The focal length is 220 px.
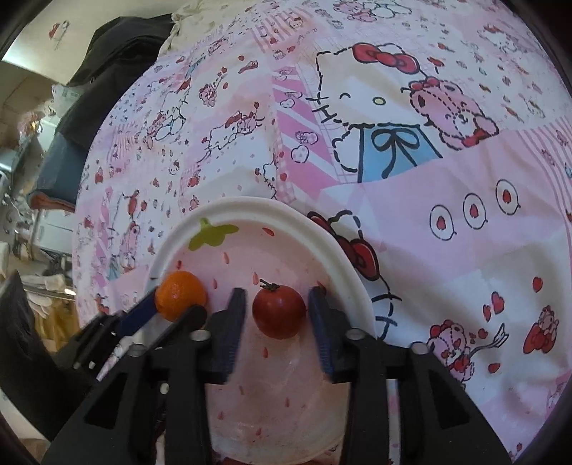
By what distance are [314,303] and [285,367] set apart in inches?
2.43

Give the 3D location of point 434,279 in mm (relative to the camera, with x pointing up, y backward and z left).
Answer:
(-19, -83, -74)

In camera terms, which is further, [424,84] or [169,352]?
[424,84]

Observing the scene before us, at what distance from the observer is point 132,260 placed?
0.21 metres

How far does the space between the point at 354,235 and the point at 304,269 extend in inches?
1.55

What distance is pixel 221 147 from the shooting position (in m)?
0.18

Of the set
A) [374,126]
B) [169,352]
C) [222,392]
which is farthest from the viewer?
[222,392]

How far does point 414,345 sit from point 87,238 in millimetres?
442

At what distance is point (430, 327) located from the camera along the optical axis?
87mm

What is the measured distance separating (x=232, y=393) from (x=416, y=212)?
7.00 inches

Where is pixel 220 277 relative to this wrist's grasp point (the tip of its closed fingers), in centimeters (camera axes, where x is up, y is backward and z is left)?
(0.6, -3.9, 4.6)

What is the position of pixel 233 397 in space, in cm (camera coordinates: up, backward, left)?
(-12.6, -13.9, 3.4)

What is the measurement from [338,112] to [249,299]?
145 millimetres

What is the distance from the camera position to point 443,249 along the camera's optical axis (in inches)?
3.27

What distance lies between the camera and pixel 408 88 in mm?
100

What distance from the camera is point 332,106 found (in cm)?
13.2

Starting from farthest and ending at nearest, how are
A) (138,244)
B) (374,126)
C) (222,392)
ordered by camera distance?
(138,244) > (222,392) > (374,126)

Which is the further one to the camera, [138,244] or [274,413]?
[138,244]

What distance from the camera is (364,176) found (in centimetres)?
11.0

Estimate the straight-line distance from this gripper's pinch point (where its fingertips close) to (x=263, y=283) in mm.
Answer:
24

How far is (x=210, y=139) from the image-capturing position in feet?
0.66

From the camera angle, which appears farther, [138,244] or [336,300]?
[138,244]

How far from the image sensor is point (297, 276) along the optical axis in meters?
0.13

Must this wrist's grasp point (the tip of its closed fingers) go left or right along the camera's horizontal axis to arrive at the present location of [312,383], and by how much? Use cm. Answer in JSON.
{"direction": "right", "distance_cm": 2.1}

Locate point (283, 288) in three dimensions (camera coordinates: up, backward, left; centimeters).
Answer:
(-2.7, -11.8, -0.4)

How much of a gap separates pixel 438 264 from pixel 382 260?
0.03 m

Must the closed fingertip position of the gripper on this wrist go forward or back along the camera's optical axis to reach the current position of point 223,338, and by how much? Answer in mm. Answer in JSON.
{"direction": "back", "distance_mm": 53}
